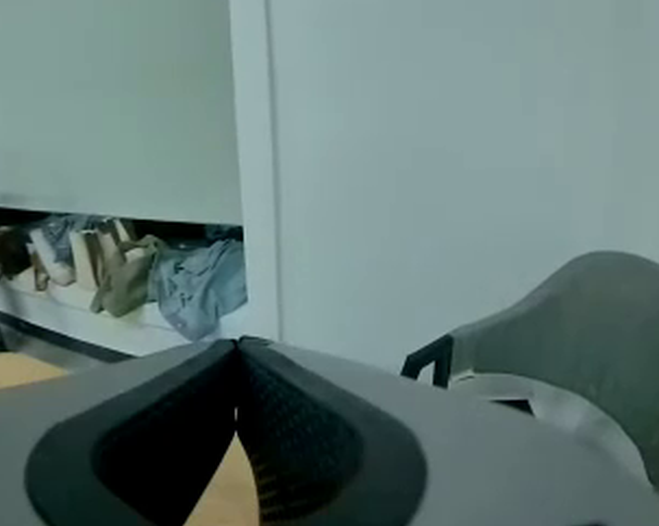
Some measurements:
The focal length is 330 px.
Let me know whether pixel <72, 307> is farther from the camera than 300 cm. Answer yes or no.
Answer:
no
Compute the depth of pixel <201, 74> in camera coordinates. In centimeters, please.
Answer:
It's about 88.8 cm away.
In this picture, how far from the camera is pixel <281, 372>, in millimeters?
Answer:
Depth: 94 mm.
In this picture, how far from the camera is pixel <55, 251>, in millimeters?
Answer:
Pixel <55, 251> sits about 994 mm away.
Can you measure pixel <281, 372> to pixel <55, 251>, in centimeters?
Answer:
Estimated: 135.0 cm.
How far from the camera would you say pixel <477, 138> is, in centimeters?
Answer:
It's 79.5 cm away.
